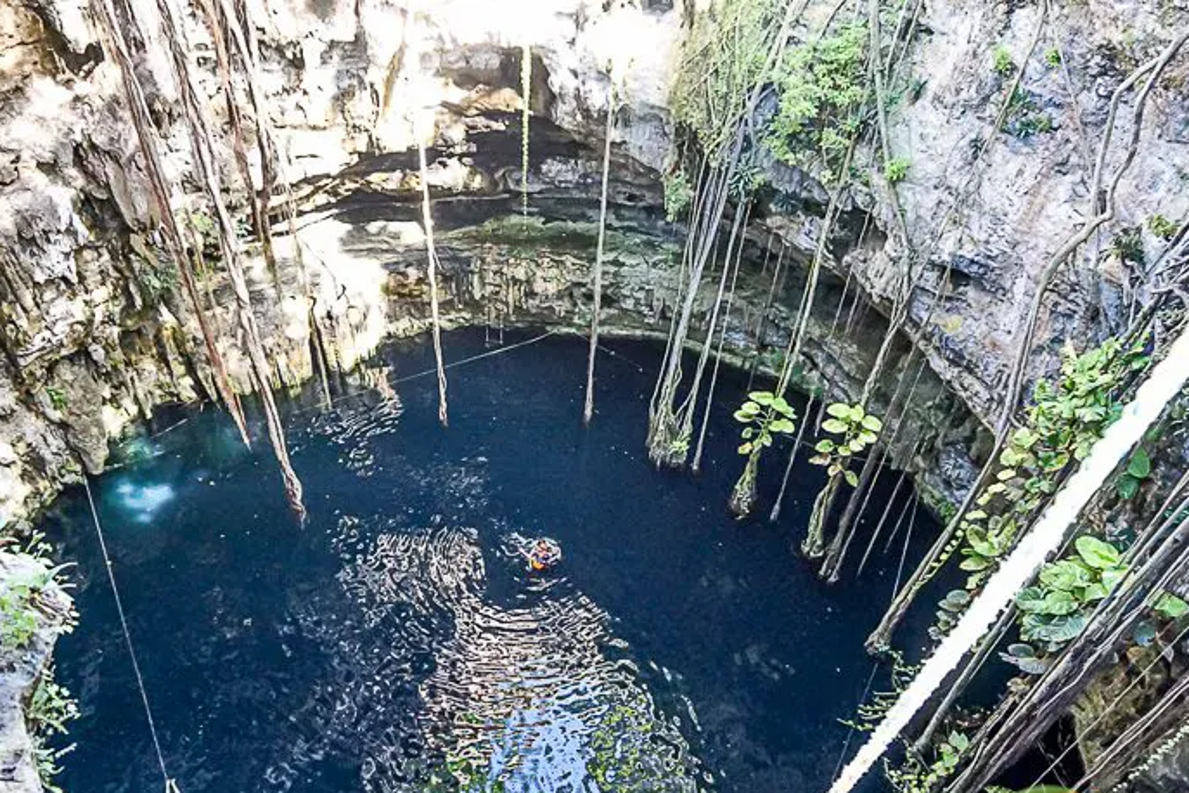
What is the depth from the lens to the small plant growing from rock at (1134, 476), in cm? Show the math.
Edge pixels: (1147, 452), (1117, 496)
Real size across the line of sight ≈ 30.9 cm
Apparent size = √((1147 − 1117)² + (496 − 452)²) = 53 px
Focal length ≈ 760 px
Distance = focal length × real size ÷ apparent size = 760 × 30.9 ÷ 53 = 443.1 cm
